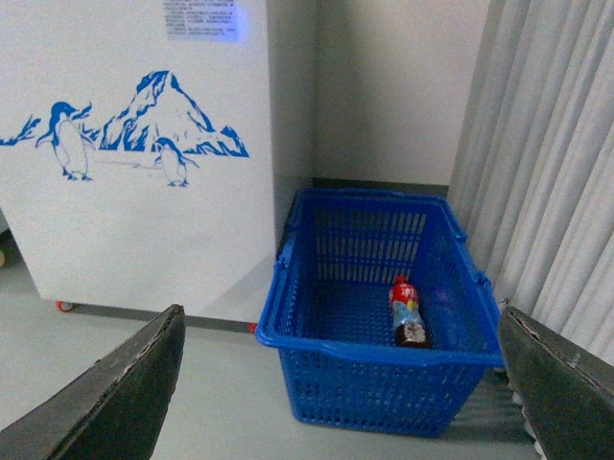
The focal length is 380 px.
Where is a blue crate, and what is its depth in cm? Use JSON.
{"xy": [379, 384], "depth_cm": 57.1}
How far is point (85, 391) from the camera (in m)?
0.07
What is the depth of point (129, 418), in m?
0.07
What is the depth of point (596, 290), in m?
0.49
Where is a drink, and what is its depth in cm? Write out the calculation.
Pixel: (408, 310)
Edges: (393, 316), (419, 310)
Size in the image = √((419 − 393)² + (316 − 310)²) = 27 px
True size ≈ 5.5 cm
Distance from the camera = focal length × true size / size in the image = 380 × 5.5 / 27 = 77.4 cm
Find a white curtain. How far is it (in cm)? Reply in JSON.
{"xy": [547, 163], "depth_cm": 57.7}
